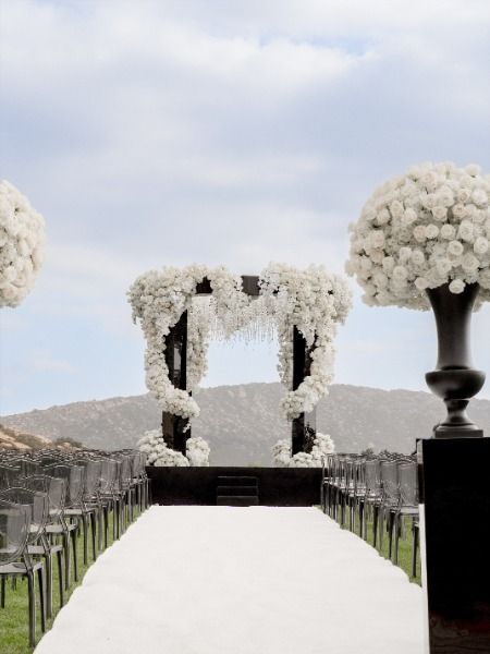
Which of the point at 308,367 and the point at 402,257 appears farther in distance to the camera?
the point at 308,367

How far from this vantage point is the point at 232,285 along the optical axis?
1667cm

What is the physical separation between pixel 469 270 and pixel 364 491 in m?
7.25

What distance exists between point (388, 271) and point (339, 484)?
27.8ft

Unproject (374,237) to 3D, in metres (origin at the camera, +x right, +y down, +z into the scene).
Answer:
(0.67, -0.47, 5.19)

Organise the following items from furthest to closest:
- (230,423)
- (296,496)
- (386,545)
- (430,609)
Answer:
(230,423) > (296,496) > (386,545) > (430,609)

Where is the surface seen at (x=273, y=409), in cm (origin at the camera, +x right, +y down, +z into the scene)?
(120, 341, 4134)

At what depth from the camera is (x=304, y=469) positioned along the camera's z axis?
16172mm

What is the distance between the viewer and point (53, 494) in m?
7.23

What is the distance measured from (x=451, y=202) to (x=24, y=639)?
3.57 metres

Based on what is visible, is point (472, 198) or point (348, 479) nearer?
point (472, 198)

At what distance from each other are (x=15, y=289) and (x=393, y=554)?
173 inches

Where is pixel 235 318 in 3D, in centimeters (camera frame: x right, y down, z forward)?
(-16, -14, 1683)

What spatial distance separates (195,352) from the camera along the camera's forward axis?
58.1 ft

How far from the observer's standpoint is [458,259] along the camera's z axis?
506cm

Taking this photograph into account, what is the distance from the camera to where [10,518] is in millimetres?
5562

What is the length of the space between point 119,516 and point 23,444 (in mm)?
13280

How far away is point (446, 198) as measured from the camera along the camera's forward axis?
5082mm

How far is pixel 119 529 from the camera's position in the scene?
11.3m

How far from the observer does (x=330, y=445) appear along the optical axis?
55.6 ft

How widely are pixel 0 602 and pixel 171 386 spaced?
997cm

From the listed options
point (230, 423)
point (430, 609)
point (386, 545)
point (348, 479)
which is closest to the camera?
point (430, 609)

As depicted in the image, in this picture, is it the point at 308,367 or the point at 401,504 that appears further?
the point at 308,367
